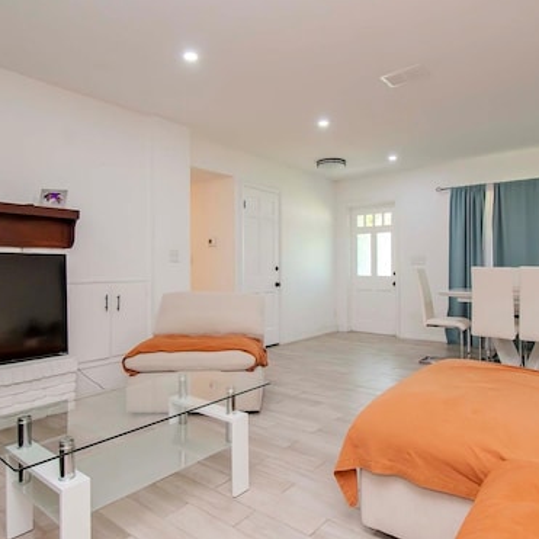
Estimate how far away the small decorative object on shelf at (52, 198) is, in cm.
337.7
